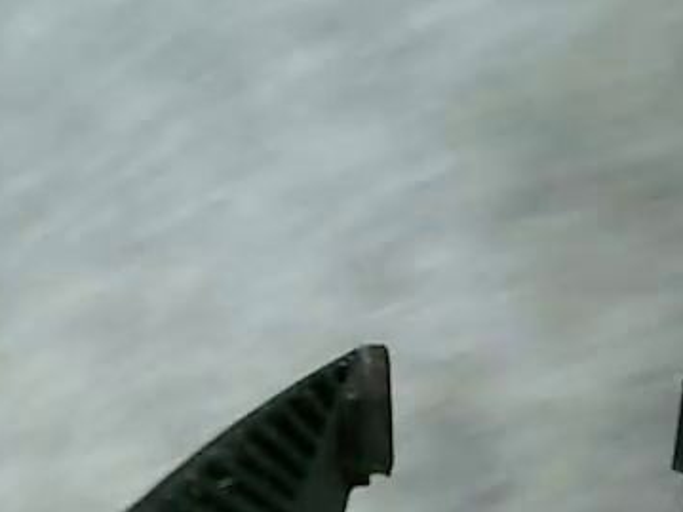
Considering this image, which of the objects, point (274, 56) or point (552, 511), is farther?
point (552, 511)

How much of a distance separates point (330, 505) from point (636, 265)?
81mm

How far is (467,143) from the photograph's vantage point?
0.505 feet

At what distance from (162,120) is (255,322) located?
41 millimetres

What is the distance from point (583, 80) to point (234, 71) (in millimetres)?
61

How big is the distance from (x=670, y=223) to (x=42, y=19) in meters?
0.116

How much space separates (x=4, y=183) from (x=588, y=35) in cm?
10.6

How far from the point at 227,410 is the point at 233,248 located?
0.108 ft

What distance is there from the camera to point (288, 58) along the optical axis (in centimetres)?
15.0

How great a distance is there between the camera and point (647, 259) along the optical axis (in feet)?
0.524

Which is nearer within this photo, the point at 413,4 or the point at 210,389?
the point at 413,4

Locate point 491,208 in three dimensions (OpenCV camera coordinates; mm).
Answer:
(28, -9, 158)

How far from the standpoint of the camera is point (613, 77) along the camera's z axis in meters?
0.149

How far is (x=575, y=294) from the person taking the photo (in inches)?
6.38

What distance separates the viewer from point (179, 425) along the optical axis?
0.173m

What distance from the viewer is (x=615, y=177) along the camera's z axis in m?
0.155

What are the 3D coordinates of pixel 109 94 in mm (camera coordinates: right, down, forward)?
(-40, -28, 154)

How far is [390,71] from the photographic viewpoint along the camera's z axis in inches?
5.92

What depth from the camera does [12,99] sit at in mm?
155

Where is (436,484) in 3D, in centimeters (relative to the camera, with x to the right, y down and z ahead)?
(1.9, 4.6, 17.5)
